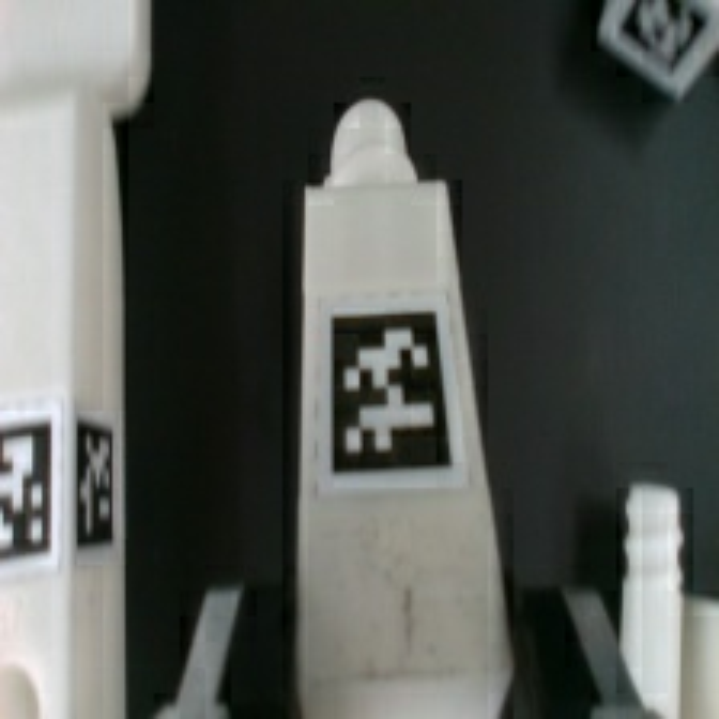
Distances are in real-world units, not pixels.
<question>How far are pixel [322, 428] and pixel [226, 364] from each other? No need to be exact. Tell me briefly.</question>
<answer>About 0.09m apart.</answer>
<question>Need depth of pixel [30, 383] from the camera. No need to be exact. Tell me briefly.</question>
<answer>Maybe 0.13m.</answer>
<question>Based on this photo, what's the distance between pixel [158, 682] and pixel [473, 133]? No need to be exact. Tell me briefly.</question>
<answer>roughly 0.14m</answer>
<question>i need the depth for pixel [226, 364]
No need to be exact. Tell me briefly.</question>
<answer>0.16m or so.</answer>
<question>Where along the depth axis is pixel [553, 511], counting from the camera? No need to be exact. Tell me briefly.</question>
<answer>Around 0.16m.</answer>
<question>Can you tell me whether pixel [322, 428] or pixel [207, 389] is closer to the camera? Tell me briefly.</question>
<answer>Closer: pixel [322, 428]</answer>
